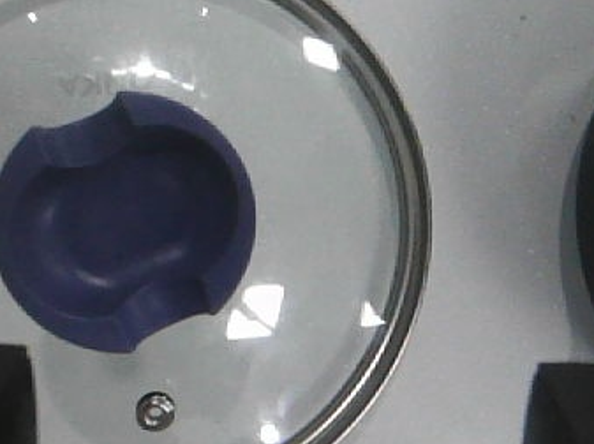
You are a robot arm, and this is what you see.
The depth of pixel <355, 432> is 26.3 centimeters.
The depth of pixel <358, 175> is 26.5 centimeters.
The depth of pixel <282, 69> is 26.3 centimeters.
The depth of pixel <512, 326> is 26.8 centimeters.
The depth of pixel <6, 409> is 9.6 centimeters.
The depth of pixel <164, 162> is 20.9 centimeters.
